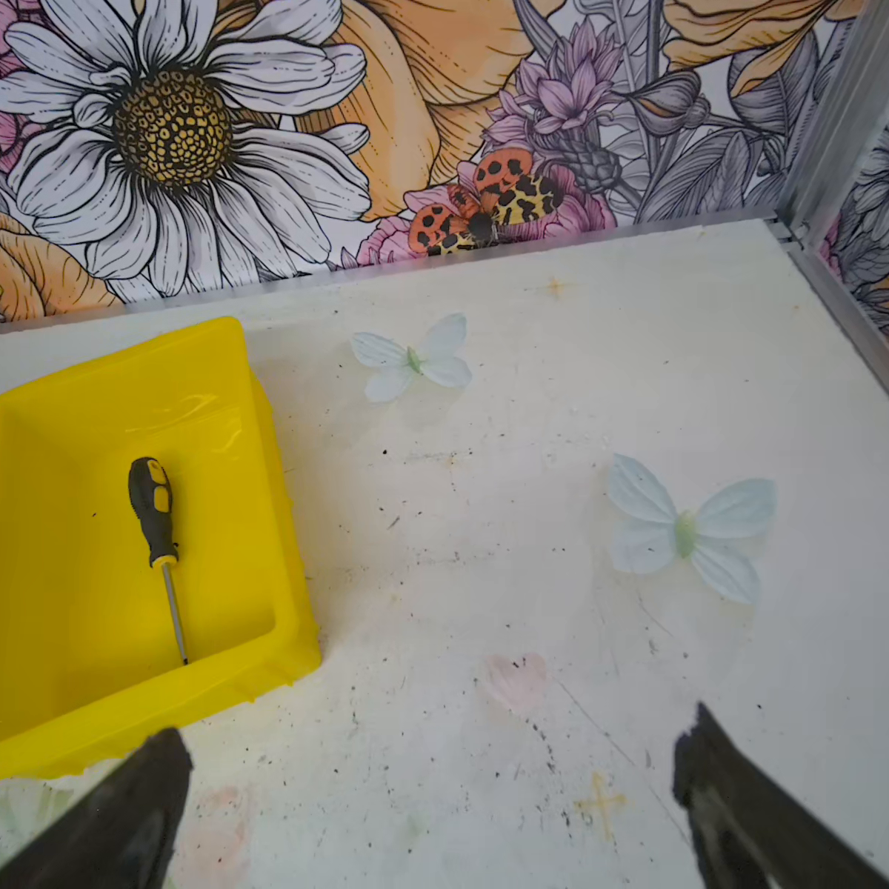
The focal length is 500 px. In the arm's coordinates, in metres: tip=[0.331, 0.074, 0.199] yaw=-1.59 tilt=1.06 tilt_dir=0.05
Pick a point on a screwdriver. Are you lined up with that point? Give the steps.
Screwdriver: pixel (147, 473)
Spot straight below the gripper: (478, 794)
Error right in the image: about -0.223 m
Error up in the image: about 0.183 m
Image right, in the arm's axes = (cos(yaw), sin(yaw)) = (cos(-1.59), sin(-1.59)) = (-0.019, -1.000)
Image up, in the arm's axes = (-sin(yaw), cos(yaw)) = (1.000, -0.019)
Move = error right * image right + error up * image up = -0.223 * (-0.019, -1.000) + 0.183 * (1.000, -0.019) = (0.187, 0.220) m
New position = tip + move = (0.331, 0.074) + (0.187, 0.220) = (0.518, 0.294) m
Distance to move = sqrt(0.187^2 + 0.220^2) = 0.289 m
Lined up (within 0.02 m)? 0.289 >= 0.02, so no
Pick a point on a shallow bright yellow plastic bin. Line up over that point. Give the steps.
Shallow bright yellow plastic bin: pixel (58, 674)
Spot straight below the gripper: (478, 794)
Error right in the image: about -0.253 m
Error up in the image: about 0.061 m
Image right, in the arm's axes = (cos(yaw), sin(yaw)) = (cos(-1.59), sin(-1.59)) = (-0.019, -1.000)
Image up, in the arm's axes = (-sin(yaw), cos(yaw)) = (1.000, -0.019)
Move = error right * image right + error up * image up = -0.253 * (-0.019, -1.000) + 0.061 * (1.000, -0.019) = (0.066, 0.252) m
New position = tip + move = (0.331, 0.074) + (0.066, 0.252) = (0.397, 0.326) m
Distance to move = sqrt(0.066^2 + 0.252^2) = 0.260 m
Lined up before moving (within 0.02 m)? 0.260 >= 0.02, so no
